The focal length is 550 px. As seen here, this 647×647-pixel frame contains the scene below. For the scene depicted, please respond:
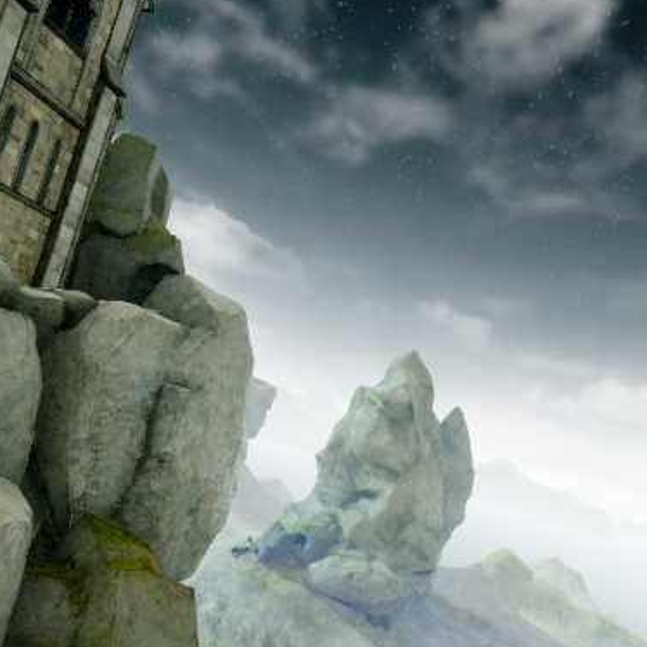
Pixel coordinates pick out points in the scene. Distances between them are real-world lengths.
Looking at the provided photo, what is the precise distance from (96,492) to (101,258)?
10434 mm

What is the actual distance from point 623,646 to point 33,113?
82302 mm

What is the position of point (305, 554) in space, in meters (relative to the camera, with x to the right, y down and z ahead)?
(-1.86, 23.80, 54.38)

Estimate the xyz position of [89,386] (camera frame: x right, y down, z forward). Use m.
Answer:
(-7.00, 1.97, 16.29)

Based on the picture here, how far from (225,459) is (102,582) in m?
7.65

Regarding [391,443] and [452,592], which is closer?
[391,443]

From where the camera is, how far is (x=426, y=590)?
56457 millimetres

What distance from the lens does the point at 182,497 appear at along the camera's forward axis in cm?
1864

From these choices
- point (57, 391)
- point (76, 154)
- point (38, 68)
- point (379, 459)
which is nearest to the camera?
point (57, 391)

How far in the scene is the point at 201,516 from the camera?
64.4 feet

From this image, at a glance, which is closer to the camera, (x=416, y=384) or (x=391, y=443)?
(x=391, y=443)

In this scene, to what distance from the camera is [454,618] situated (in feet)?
197

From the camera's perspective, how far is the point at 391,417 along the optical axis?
6599 centimetres

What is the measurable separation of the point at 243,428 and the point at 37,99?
1366 centimetres

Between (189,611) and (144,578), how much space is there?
1795mm

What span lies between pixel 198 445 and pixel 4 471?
21.3 ft

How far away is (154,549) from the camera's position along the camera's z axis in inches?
680

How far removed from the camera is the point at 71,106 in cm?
2030

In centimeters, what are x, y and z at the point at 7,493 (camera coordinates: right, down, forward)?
(-780, 427, 1320)

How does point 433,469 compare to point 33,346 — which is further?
point 433,469

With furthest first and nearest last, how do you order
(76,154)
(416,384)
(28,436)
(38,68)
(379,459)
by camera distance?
(416,384)
(379,459)
(76,154)
(38,68)
(28,436)

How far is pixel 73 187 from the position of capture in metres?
20.3

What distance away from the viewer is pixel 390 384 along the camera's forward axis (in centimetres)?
6849
